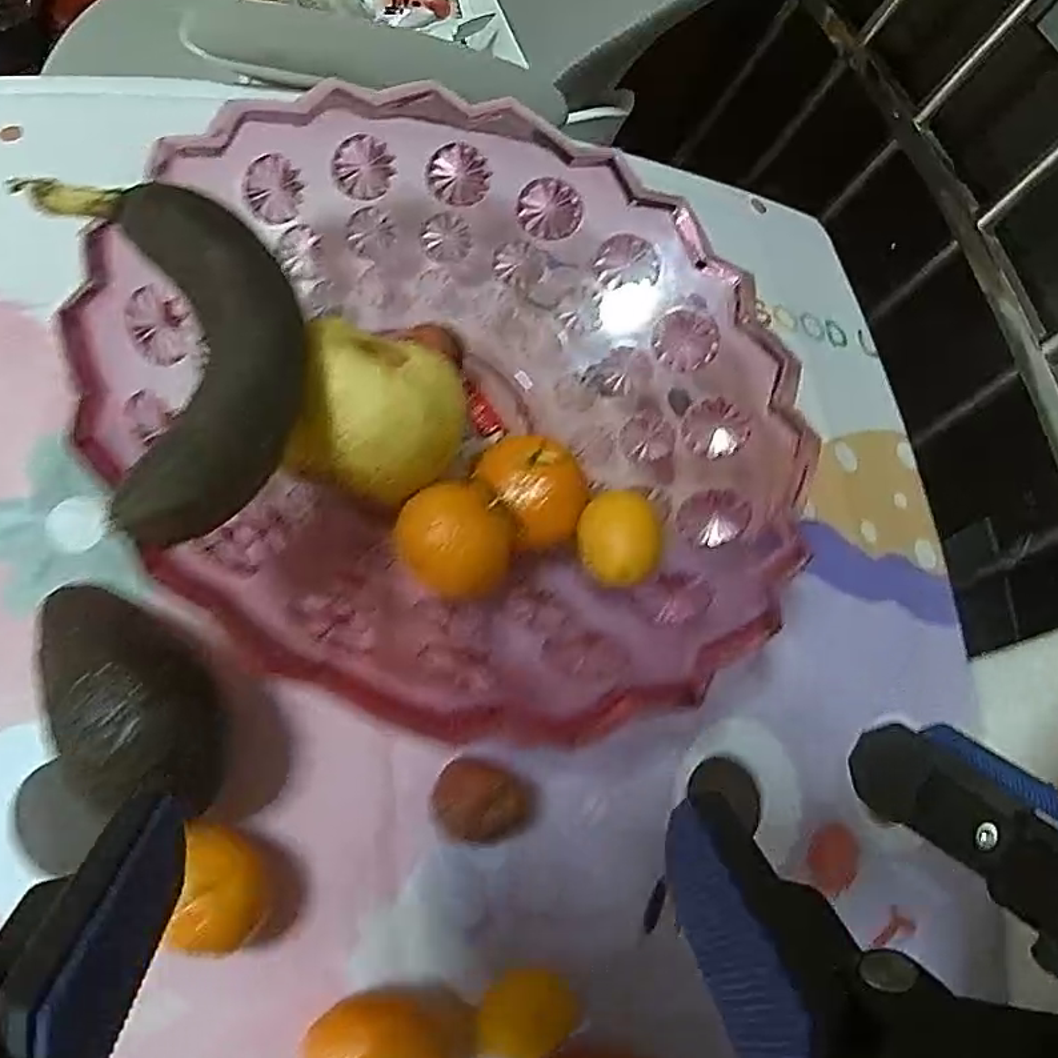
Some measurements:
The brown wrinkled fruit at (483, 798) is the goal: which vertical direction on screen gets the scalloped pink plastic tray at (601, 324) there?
down
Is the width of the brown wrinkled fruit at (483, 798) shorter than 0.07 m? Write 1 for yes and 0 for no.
1
